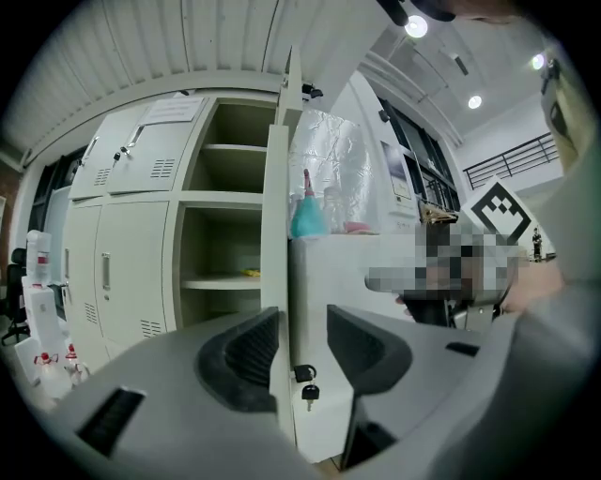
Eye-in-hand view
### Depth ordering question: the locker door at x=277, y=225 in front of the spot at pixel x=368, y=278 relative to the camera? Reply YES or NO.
YES

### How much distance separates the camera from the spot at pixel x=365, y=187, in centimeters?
59.0 cm.

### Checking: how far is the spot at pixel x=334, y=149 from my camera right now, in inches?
It's roughly 22.4 in from the lens.

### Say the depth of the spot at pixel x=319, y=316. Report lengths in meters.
It's roughly 0.305 m from the lens.

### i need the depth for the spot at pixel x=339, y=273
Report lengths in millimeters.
Roughly 337 mm from the viewpoint.

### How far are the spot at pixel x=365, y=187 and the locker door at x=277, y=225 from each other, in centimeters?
Around 61.2 cm, point to point.

